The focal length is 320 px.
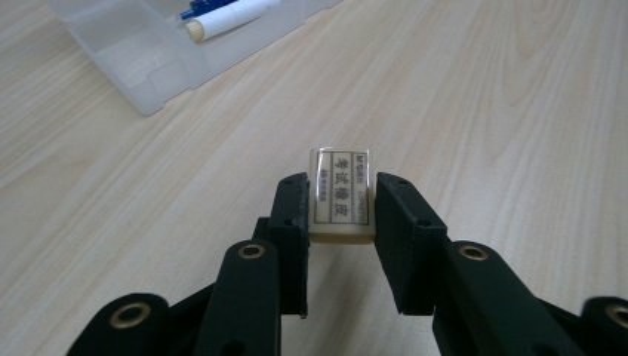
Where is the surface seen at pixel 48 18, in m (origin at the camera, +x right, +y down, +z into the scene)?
(-0.178, -0.107, 0.214)

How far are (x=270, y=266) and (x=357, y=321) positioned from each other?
6.7 centimetres

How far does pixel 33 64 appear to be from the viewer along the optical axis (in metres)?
0.191

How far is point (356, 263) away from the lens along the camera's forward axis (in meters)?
0.129

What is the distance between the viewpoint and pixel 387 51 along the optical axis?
195mm

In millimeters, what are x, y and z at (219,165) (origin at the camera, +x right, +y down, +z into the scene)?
(-45, -6, 154)

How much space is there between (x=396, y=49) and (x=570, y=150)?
0.107 metres

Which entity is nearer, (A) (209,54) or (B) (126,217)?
(B) (126,217)

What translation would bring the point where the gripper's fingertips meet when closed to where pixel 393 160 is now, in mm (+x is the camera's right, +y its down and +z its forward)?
(28, -16, 40)

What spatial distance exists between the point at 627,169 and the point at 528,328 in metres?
0.153

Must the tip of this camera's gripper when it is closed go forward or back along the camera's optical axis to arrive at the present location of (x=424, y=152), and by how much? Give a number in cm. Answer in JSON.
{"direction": "forward", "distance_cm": 4.3}

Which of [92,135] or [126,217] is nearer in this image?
[126,217]

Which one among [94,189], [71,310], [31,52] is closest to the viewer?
[71,310]

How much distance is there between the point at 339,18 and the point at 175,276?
0.598 ft

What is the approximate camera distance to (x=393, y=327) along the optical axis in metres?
0.117

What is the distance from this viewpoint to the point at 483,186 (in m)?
0.146

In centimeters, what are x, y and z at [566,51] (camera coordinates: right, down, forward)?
(15.2, -7.7, 19.3)

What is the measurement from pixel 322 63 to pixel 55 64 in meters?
0.160

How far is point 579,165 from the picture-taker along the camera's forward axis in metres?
0.151

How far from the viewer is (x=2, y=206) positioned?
0.472ft

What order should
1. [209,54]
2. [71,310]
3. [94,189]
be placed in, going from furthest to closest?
[209,54] > [94,189] > [71,310]

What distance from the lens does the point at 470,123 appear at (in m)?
0.165

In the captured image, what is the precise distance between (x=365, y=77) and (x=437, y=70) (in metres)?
0.043

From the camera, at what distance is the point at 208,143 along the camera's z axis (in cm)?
16.0

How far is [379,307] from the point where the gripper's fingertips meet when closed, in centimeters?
4.4

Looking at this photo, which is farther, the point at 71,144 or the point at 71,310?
the point at 71,144

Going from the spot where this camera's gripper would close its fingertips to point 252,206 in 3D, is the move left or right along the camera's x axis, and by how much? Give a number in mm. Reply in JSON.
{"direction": "left", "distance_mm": 37}
